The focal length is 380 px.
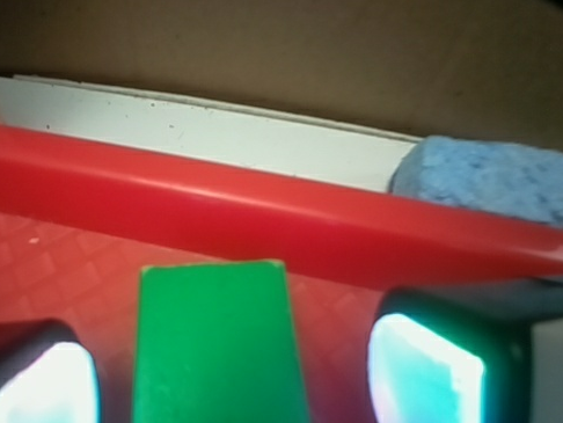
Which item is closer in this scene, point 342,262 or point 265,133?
point 342,262

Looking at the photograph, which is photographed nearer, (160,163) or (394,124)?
(160,163)

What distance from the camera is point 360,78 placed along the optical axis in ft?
0.387

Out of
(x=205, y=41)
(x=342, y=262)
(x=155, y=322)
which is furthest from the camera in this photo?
(x=205, y=41)

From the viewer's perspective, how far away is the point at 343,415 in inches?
3.10

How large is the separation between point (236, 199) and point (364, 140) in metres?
0.061

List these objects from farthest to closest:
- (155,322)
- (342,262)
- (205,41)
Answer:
(205,41), (342,262), (155,322)

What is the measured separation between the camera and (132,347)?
78mm

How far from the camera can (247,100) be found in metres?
0.127

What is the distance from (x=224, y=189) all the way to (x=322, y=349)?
1.61 inches

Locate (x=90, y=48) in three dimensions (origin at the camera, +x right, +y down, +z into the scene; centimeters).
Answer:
(-6.1, -5.3, 11.4)

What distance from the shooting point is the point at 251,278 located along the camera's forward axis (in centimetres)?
7.5

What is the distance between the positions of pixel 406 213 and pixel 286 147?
4.7 cm

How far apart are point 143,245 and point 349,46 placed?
7.9 cm

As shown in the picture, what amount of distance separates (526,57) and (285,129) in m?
0.071

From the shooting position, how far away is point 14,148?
0.081 m

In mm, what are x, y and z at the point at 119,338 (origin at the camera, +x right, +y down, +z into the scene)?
(-34, 27, 78)

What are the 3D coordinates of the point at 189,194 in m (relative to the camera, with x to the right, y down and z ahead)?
(-0.020, -0.004, 0.082)

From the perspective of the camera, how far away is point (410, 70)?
115 mm

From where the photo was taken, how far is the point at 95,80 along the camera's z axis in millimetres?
123

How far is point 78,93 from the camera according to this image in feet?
0.389

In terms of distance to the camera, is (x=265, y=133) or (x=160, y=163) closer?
(x=160, y=163)
